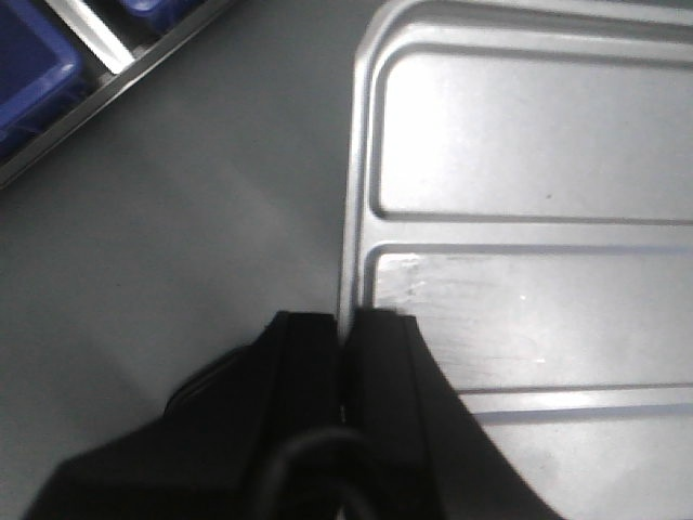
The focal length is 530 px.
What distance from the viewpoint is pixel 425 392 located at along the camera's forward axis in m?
0.090

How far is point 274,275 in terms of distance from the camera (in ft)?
3.163

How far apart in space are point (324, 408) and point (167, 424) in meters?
0.026

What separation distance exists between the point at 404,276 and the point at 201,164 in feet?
2.822

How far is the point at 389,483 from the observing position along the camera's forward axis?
0.224 ft

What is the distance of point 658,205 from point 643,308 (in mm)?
31

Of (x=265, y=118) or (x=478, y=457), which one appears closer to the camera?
(x=478, y=457)

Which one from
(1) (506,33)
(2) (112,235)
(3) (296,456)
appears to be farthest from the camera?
(2) (112,235)

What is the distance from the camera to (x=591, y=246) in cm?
16.2

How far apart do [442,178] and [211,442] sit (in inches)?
4.15

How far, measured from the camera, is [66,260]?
3.073 ft

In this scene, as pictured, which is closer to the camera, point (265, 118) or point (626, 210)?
point (626, 210)

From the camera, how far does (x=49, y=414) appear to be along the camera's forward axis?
0.924 m

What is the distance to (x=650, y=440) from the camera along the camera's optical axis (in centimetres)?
16.4

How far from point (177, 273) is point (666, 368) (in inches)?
34.37

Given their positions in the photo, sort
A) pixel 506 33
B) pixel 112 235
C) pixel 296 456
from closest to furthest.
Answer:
pixel 296 456, pixel 506 33, pixel 112 235

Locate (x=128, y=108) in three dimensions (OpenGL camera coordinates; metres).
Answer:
(-0.365, 0.225, -0.959)

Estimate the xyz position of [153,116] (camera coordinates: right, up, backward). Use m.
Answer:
(-0.321, 0.212, -0.960)

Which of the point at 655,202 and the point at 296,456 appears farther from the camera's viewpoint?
the point at 655,202

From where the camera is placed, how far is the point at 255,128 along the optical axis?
38.25 inches

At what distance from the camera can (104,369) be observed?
0.932 meters

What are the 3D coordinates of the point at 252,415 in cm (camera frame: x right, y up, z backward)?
(-1.1, -2.5, -7.6)

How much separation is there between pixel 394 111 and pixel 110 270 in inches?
35.35
